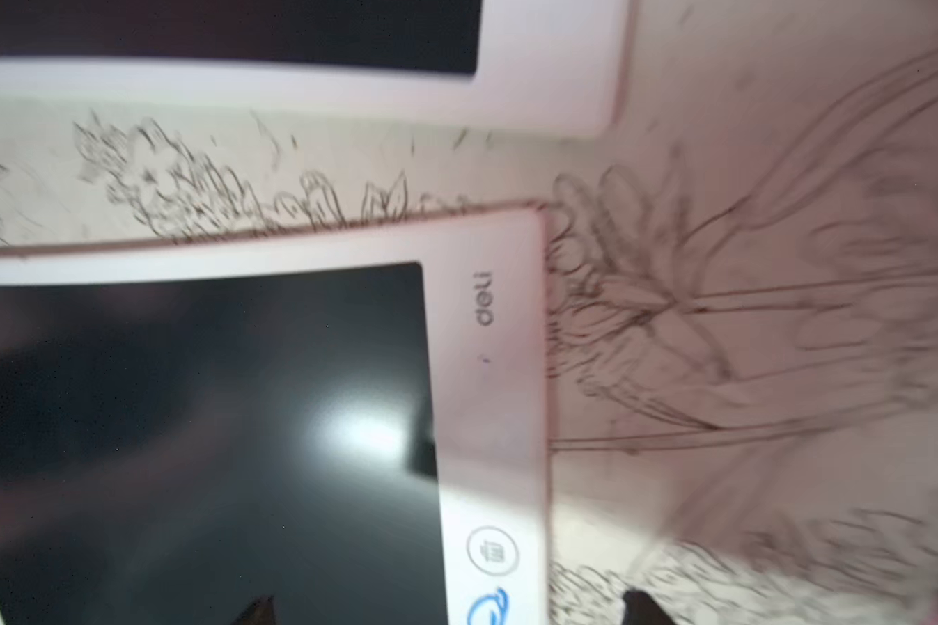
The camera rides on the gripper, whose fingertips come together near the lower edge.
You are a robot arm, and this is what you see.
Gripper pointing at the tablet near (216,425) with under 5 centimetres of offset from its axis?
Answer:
Nope
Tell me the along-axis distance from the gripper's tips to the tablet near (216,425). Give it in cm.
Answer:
Looks like 5.9 centimetres.
